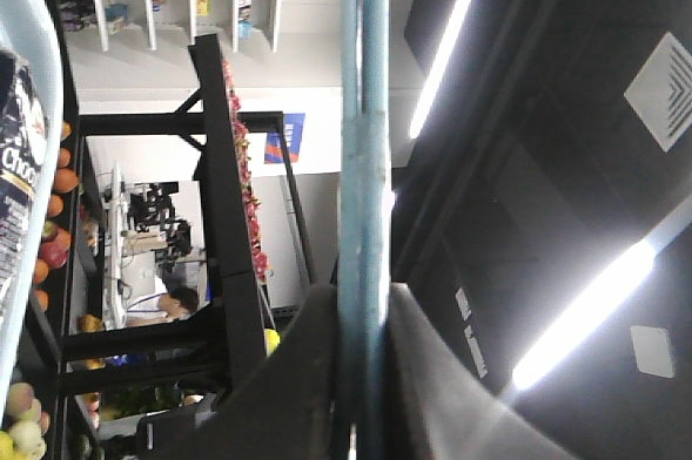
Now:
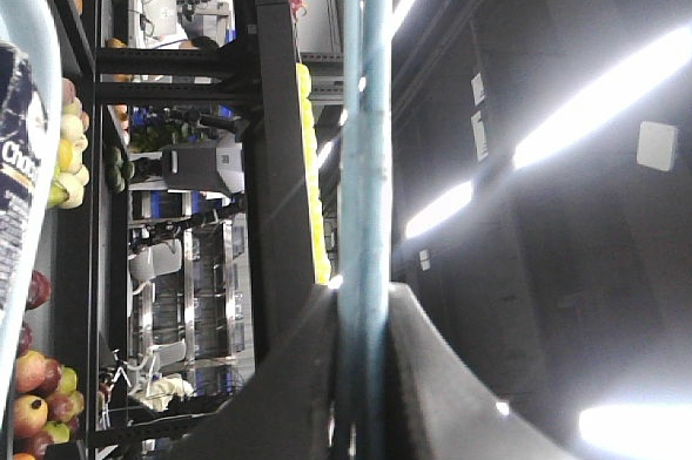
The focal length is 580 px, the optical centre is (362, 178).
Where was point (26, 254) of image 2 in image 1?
out of view
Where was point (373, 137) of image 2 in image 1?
moved
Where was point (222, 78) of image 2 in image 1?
[194, 347]
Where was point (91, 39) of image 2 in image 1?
[57, 330]
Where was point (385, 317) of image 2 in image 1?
moved
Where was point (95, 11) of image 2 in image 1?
[64, 299]
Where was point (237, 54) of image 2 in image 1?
[208, 322]
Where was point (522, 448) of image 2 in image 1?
on the gripper
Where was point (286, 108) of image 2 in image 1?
hidden
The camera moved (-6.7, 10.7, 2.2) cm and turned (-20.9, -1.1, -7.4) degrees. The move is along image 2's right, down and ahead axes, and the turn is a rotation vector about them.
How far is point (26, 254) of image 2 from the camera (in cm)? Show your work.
Match in image 1: out of view, so can't triangulate
Depth by eye ≈ 23.6 cm
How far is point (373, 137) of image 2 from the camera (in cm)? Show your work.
Match in image 1: it moved, so can't triangulate
Depth by eye ≈ 12.5 cm
